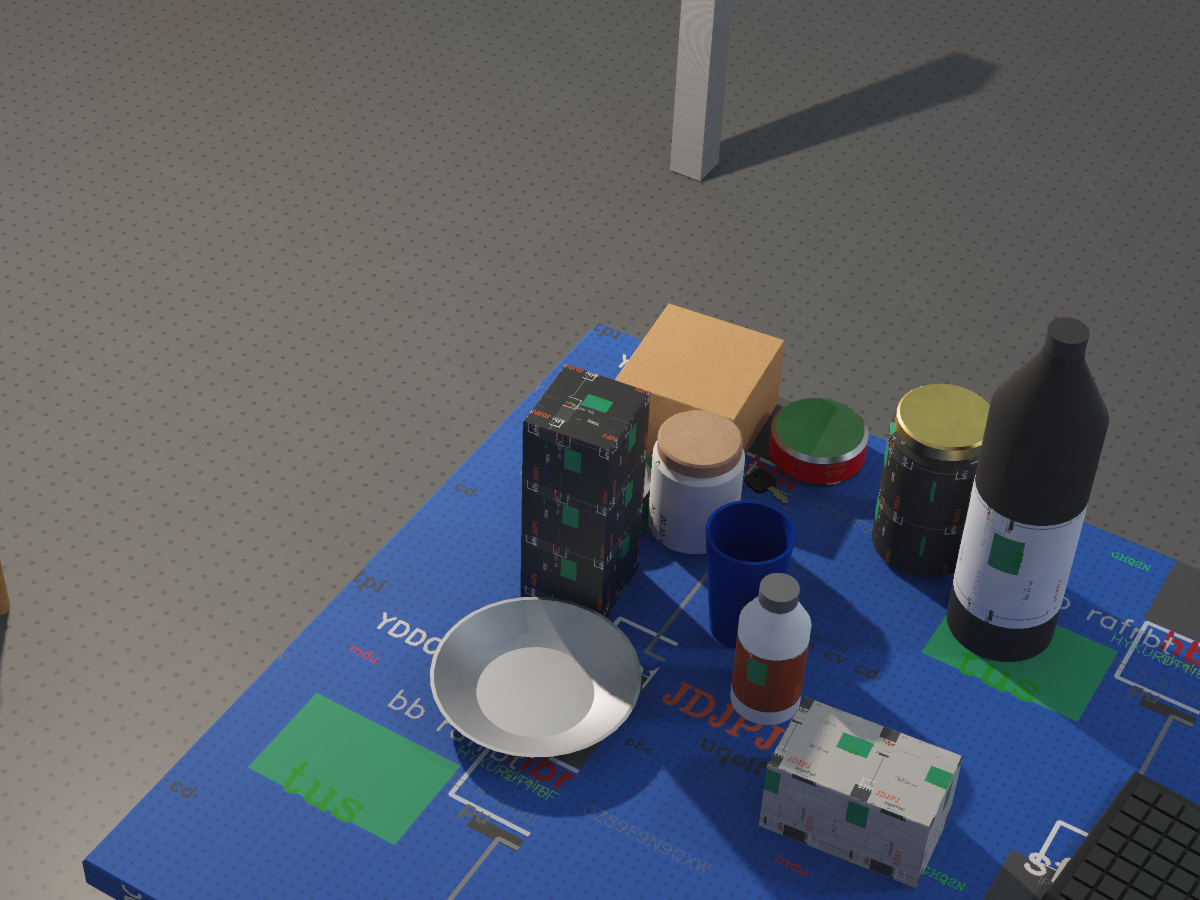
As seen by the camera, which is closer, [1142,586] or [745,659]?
[745,659]

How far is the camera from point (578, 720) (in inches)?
67.02

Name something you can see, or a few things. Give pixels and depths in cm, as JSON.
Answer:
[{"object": "bottle", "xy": [1029, 500], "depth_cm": 164.5}, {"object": "can", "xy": [818, 442], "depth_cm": 189.8}]

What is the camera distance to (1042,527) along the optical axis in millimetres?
1662

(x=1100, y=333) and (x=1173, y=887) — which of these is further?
(x=1100, y=333)

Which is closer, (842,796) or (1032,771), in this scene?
(842,796)

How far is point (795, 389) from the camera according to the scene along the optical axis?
3.101 meters

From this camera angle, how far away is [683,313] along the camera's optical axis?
1.956m

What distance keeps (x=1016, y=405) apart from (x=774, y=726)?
1.034 ft

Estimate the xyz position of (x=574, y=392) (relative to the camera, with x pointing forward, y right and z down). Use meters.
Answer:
(1.692, -0.020, -0.044)

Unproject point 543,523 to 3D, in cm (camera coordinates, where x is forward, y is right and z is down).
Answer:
(172.9, -4.4, 5.8)

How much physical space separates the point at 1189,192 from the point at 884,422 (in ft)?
2.549

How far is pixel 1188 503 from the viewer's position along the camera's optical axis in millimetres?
2958

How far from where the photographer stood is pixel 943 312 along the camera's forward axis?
3237 mm

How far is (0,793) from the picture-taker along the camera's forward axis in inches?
99.86

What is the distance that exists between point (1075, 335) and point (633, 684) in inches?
16.96

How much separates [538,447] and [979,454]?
13.98 inches

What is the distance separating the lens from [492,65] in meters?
3.673
